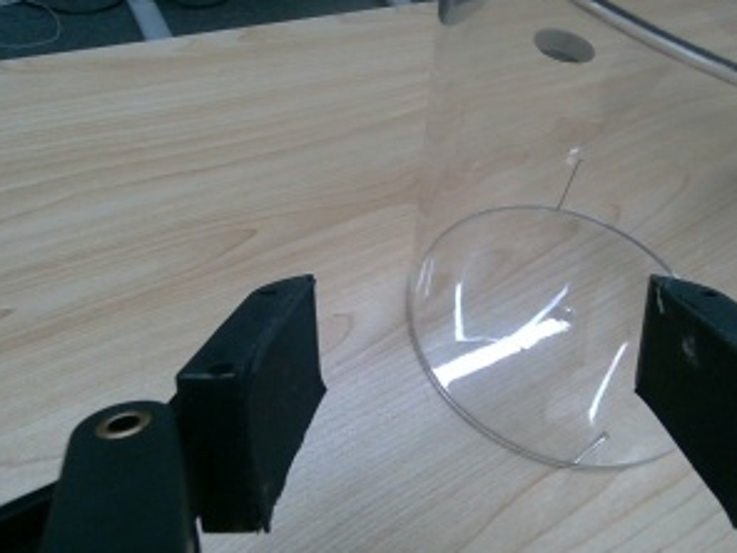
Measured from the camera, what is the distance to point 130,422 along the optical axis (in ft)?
0.230

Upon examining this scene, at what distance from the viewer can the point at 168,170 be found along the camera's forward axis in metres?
0.277

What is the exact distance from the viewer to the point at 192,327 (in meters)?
0.223

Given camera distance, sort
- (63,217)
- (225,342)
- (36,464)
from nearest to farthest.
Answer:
1. (225,342)
2. (36,464)
3. (63,217)

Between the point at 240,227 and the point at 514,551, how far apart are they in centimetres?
17.8

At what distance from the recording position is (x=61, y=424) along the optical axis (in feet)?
0.641

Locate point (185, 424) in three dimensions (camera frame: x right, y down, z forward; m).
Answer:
(-0.023, 0.019, 0.071)

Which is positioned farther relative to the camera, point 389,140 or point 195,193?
point 389,140

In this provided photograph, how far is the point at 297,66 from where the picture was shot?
1.129ft

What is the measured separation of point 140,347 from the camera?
216 mm

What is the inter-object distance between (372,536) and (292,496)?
30 mm

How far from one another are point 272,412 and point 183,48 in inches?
12.84

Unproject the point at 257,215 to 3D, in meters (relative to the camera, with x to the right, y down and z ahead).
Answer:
(-0.052, -0.029, 0.263)

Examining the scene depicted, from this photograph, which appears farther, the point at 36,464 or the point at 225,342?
the point at 36,464

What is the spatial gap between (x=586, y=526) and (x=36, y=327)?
0.713 feet

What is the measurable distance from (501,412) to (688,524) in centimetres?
7.8

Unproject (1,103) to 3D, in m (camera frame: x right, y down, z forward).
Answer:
(-0.187, -0.089, 0.297)

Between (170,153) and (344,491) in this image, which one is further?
(170,153)

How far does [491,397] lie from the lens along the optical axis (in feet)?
0.694

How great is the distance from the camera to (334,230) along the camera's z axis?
26.2 centimetres

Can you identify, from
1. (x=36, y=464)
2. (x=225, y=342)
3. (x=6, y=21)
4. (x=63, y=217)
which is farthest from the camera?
(x=6, y=21)

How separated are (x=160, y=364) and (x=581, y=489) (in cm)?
16.4

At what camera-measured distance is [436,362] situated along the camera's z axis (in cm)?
21.9
